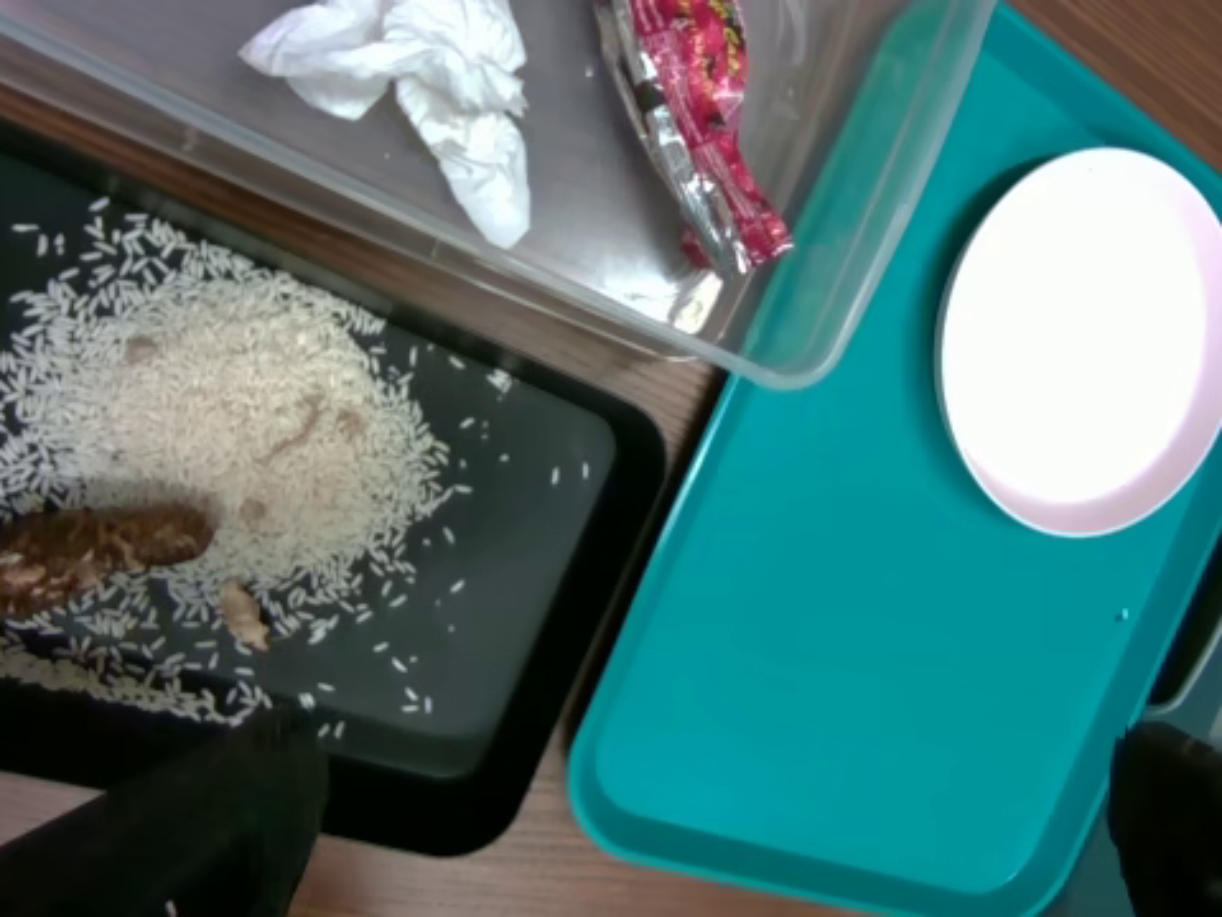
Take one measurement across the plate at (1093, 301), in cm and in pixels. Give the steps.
Physical size ≈ 18.6 cm
Edges: (1089, 151), (1089, 536)
Apparent size = 536 - 151 = 385 px
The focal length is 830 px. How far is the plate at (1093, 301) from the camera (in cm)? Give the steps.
Distance from the camera = focal length · physical size / apparent size = 830 · 18.6 / 385 = 40.1 cm
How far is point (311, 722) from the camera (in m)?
0.318
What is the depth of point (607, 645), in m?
0.347
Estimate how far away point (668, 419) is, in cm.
35.2
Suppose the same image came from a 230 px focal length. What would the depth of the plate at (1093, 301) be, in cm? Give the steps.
Distance from the camera = focal length · physical size / apparent size = 230 · 18.6 / 385 = 11.1 cm
